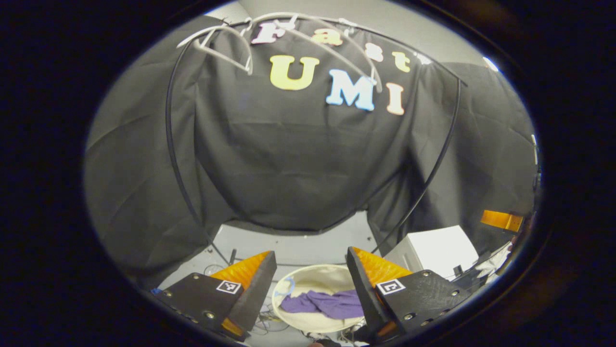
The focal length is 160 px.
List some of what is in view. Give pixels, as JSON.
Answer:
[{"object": "round cream laundry hamper", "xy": [288, 317]}, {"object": "purple garment", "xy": [327, 304]}, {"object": "white cabinet", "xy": [432, 250]}]

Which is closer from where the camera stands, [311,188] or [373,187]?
[311,188]

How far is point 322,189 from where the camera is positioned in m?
1.160

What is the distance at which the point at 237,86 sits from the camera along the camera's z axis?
2.466 ft

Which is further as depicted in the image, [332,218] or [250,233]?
[332,218]

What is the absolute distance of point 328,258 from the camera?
984mm

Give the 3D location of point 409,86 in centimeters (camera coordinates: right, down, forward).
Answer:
(89.9, -89.3, 90.4)

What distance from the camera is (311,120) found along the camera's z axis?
3.123 feet

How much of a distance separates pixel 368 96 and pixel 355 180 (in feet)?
2.533

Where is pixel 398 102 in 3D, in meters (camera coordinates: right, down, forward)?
(0.743, -0.676, 0.964)

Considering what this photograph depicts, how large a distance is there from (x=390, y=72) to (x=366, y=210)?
63.07 inches

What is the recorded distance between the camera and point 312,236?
1.176 m

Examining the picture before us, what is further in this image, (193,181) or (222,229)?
(222,229)

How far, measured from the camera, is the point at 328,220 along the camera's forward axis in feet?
4.306

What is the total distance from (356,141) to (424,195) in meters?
0.735

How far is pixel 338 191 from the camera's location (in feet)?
3.960

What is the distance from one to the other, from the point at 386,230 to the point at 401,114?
1224 millimetres

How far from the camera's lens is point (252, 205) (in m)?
1.095
